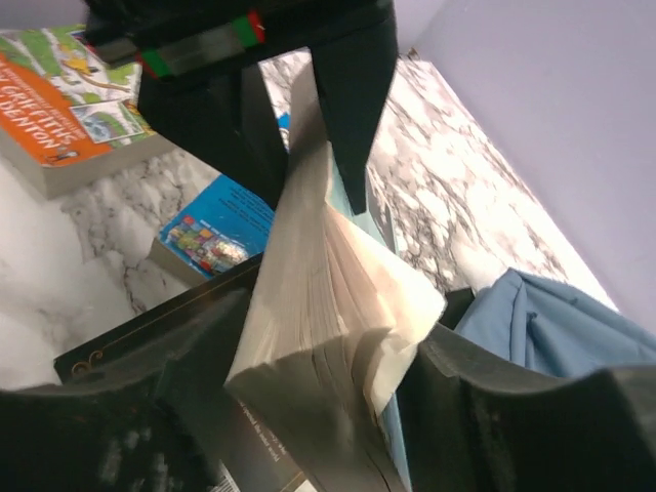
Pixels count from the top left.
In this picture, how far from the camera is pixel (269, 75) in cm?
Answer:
47.5
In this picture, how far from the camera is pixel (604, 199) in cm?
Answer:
59.4
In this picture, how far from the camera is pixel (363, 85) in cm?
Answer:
10.8
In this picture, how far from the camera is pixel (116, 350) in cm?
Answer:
23.3
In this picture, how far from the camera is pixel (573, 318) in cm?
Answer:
42.6
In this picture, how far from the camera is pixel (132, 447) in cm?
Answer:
6.5
